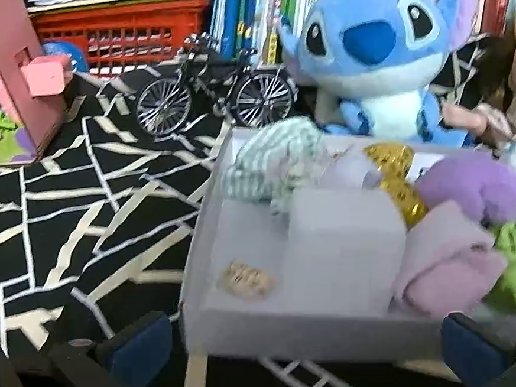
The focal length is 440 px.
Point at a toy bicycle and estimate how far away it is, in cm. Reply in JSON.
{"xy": [216, 92], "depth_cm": 46.7}
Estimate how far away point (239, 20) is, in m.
0.47
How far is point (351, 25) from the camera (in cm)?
36.6
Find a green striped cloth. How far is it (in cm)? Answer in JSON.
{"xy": [271, 162], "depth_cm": 32.0}
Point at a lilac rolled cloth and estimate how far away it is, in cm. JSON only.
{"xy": [447, 263], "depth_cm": 22.8}
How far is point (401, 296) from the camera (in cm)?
23.7
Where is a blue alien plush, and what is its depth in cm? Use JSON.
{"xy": [370, 57], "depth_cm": 37.8}
